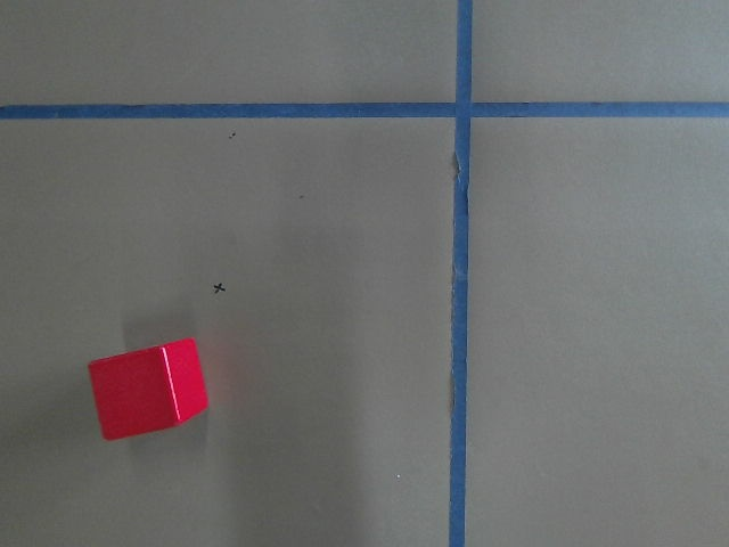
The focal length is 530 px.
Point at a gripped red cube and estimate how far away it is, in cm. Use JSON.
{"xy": [148, 390], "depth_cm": 31.4}
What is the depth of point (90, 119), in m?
0.373
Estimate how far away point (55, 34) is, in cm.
37.6
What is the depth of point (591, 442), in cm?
34.6
